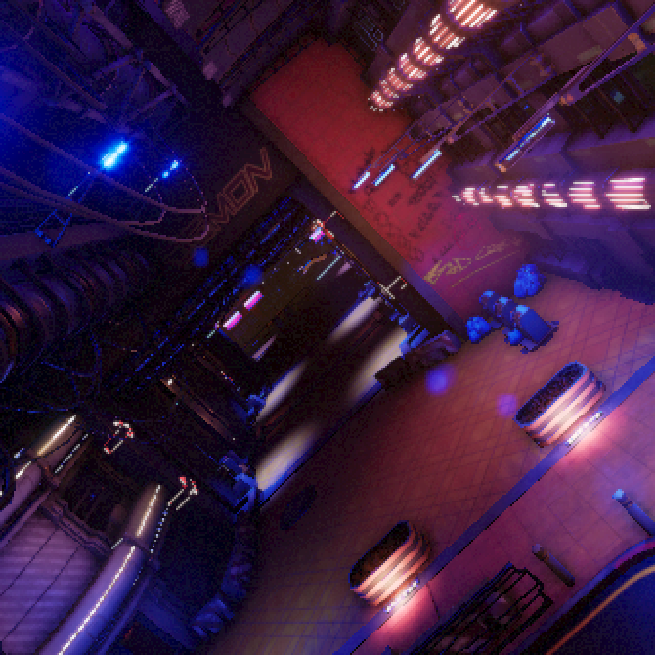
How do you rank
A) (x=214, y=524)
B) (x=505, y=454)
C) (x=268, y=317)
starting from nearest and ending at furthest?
1. (x=505, y=454)
2. (x=214, y=524)
3. (x=268, y=317)

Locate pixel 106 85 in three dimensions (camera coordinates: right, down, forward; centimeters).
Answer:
(-541, -595, 1534)

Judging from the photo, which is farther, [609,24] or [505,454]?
[505,454]

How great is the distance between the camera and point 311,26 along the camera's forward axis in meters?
21.8

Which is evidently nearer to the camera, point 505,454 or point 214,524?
point 505,454

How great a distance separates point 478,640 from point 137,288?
54.1 ft

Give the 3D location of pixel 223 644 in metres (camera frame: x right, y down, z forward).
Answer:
(-3.53, 10.85, 21.59)

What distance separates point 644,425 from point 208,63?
13.2 m

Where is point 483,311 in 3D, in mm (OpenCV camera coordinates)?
(6263, -625, 24910)

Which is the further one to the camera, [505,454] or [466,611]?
[505,454]

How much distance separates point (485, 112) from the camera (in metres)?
18.0

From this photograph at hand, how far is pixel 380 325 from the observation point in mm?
36507

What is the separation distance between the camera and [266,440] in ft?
120

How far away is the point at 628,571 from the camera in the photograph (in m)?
11.6

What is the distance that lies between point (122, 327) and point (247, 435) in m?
17.0

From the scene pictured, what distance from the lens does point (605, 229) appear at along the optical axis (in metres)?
15.7

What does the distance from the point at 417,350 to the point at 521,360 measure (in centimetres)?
611

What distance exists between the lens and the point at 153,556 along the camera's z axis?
2324cm

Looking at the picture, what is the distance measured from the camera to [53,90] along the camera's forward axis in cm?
1272

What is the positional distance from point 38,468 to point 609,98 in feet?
67.4

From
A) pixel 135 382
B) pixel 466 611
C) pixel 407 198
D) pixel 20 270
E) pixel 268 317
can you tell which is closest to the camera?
pixel 466 611

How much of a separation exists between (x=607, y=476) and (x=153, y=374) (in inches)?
855

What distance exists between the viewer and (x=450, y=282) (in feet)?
80.6
